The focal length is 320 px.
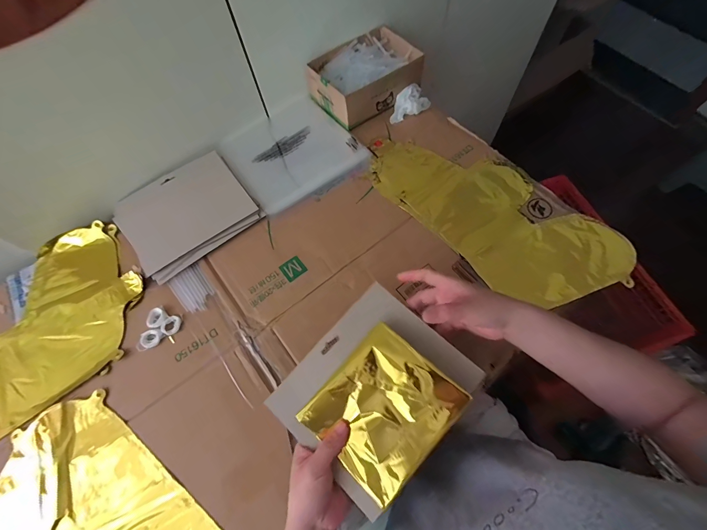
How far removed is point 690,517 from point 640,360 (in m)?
0.162

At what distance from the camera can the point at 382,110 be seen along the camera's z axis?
0.612 meters

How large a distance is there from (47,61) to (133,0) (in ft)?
0.554

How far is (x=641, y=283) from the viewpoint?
74.7 cm

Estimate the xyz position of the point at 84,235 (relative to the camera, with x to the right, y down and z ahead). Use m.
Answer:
(-0.448, -0.049, 0.534)

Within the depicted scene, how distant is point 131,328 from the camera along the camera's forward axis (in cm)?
46.5

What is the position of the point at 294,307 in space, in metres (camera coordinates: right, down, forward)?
(-0.085, 0.062, 0.463)

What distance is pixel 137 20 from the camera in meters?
0.545

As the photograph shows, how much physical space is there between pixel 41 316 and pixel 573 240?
0.818 metres

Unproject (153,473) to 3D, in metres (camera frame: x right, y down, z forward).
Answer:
(-0.243, 0.253, 0.389)

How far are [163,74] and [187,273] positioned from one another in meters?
0.404

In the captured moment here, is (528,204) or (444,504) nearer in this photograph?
(444,504)

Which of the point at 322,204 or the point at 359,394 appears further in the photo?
the point at 322,204

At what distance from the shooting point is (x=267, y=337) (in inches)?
17.69

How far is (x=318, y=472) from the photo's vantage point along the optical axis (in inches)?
12.60

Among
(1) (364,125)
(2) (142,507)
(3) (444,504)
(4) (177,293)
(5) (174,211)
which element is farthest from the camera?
(1) (364,125)

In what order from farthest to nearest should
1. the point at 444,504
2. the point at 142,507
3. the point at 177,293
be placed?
the point at 177,293, the point at 142,507, the point at 444,504

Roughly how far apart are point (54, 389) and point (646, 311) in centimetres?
113.7

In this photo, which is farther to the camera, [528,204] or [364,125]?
[364,125]

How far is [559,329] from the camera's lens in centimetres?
34.6

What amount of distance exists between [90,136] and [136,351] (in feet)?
1.332

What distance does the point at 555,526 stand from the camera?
234 mm

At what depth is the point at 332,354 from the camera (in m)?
0.376
